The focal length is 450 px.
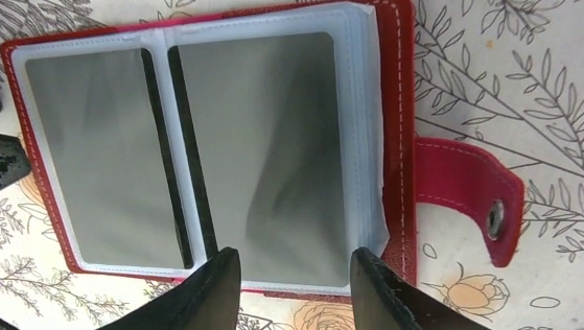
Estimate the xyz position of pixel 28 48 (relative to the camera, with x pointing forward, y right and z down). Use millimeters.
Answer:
(168, -96, -42)

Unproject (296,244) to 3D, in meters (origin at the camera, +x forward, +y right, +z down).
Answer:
(0.155, 0.001, 0.028)

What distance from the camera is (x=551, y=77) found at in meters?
0.123

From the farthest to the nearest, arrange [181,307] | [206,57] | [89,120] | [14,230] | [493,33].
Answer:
[14,230] → [89,120] → [206,57] → [493,33] → [181,307]

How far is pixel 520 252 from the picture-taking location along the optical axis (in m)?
0.140

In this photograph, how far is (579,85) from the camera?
121 millimetres

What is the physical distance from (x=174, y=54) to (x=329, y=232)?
76 mm

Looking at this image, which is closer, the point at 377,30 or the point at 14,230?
the point at 377,30

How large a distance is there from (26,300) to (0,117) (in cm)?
10.3

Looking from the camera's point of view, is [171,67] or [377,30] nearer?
[377,30]

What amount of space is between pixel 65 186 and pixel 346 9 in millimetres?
131

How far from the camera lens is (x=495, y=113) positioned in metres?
0.131

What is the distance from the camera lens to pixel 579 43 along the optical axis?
0.119 metres

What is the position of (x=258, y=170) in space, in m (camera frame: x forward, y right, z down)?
(0.150, -0.011, 0.002)

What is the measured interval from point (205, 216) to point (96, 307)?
0.102 metres

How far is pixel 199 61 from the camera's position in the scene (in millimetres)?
146

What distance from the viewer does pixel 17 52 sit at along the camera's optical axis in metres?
0.170

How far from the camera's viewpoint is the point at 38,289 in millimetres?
233

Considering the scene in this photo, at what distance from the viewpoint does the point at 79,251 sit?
0.194m

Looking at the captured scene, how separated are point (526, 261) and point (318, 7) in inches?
3.97

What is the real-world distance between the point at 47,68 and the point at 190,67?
0.060 m

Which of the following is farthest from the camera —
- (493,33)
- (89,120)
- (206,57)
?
(89,120)

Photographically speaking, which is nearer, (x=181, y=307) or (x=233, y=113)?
(x=181, y=307)
